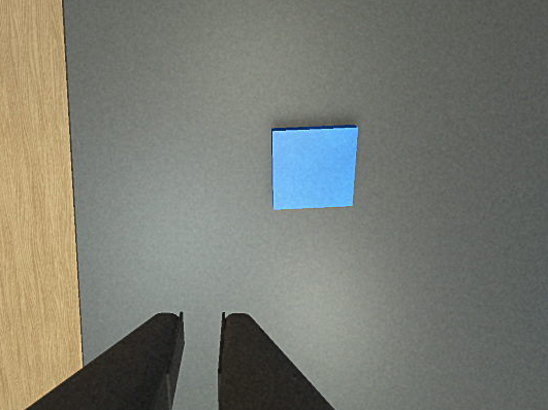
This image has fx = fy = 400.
Operator: Distance to the spot at pixel (59,276) exceeds distance to the spot at pixel (397,270) by how much?
Robot: 67.6 cm.
Operator: Distance to the spot at pixel (300,316) exceeds distance to the spot at pixel (152,105) by how much?
Robot: 8.4 cm.
Operator: is the camera less than 20 cm away from the tile at (313,166)
Robot: No.
